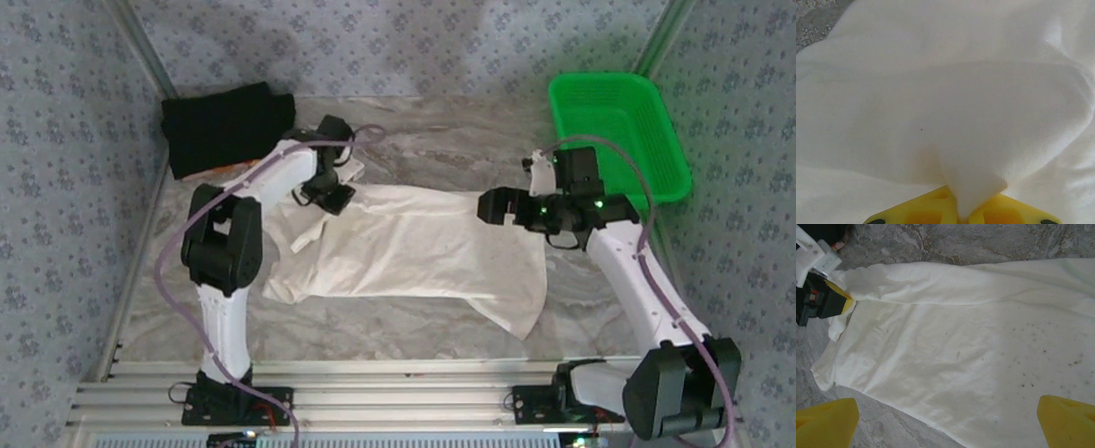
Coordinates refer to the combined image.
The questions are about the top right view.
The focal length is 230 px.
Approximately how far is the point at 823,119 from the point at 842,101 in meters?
0.014

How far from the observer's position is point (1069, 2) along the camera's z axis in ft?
0.344

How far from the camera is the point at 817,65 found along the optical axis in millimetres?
121

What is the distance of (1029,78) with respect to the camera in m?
0.112

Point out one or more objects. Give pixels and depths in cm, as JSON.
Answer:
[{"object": "cream cloth", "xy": [962, 106], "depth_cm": 11.3}]

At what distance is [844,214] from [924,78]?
0.097m

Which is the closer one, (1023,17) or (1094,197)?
(1023,17)

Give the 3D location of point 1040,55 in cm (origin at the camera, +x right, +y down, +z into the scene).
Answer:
(4.8, -2.8, 11.0)

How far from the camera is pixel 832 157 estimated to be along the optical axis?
12.5cm

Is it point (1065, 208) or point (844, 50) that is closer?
point (844, 50)

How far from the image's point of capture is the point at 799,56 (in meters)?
0.121

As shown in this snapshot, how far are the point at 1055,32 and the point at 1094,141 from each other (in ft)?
0.219

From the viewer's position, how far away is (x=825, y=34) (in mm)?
123

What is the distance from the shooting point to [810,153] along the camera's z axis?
12.6 centimetres

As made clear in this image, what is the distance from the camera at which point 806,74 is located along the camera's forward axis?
0.402ft

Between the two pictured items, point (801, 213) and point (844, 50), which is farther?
point (801, 213)

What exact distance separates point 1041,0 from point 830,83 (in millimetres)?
115

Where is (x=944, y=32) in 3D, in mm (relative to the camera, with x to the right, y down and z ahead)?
(0, -39, 111)
